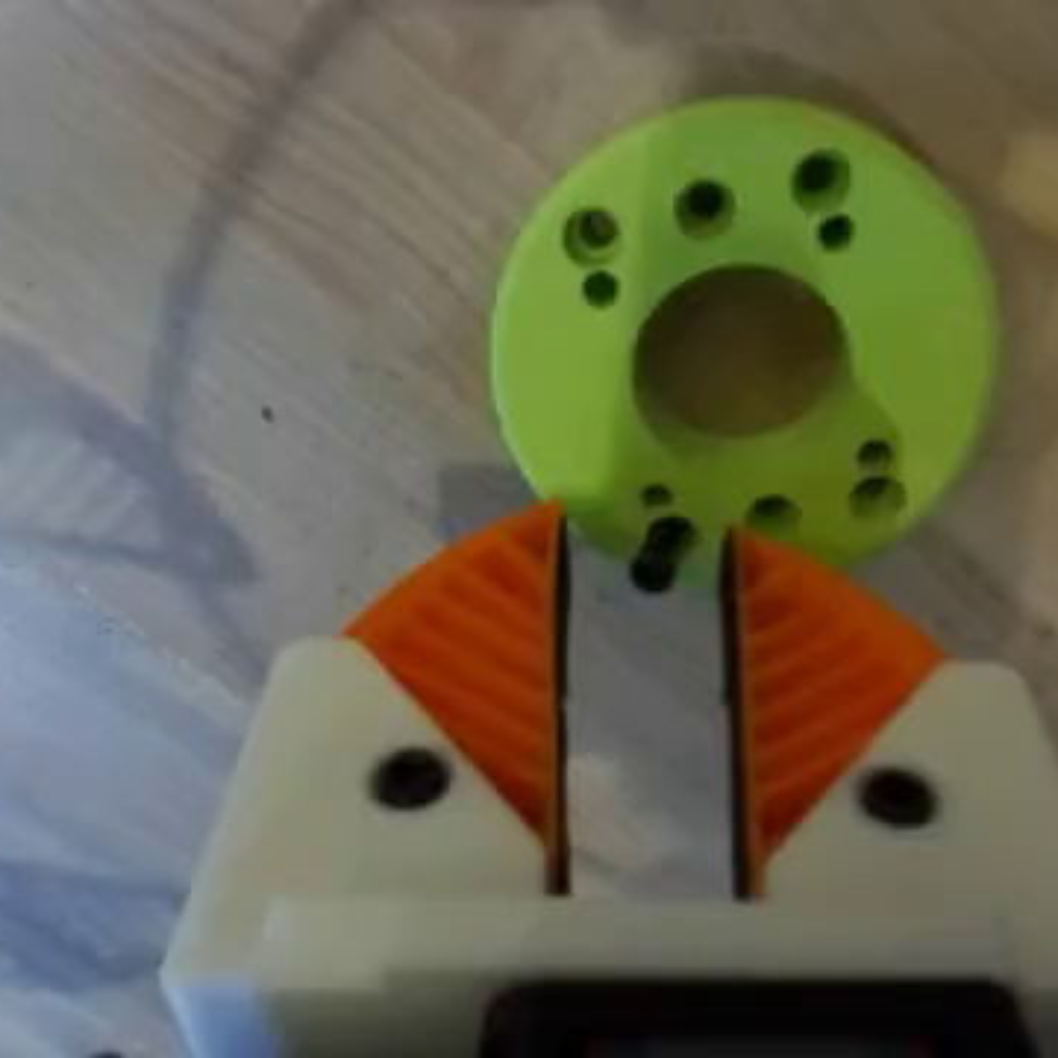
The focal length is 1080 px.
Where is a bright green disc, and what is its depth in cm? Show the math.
Position in the image: (924, 324)
Endpoints: (487, 355), (997, 313)
Span in pixels = sqrt((997 - 487)**2 + (355 - 313)**2) = 512 px
Actual span ~ 8.7 cm
Distance = focal length * actual span / span in pixels = 1080 * 8.7 / 512 = 18.4 cm
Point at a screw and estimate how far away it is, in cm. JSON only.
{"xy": [659, 551], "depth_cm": 20.3}
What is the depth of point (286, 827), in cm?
13.6
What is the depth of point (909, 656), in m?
0.170
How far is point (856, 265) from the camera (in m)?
0.177
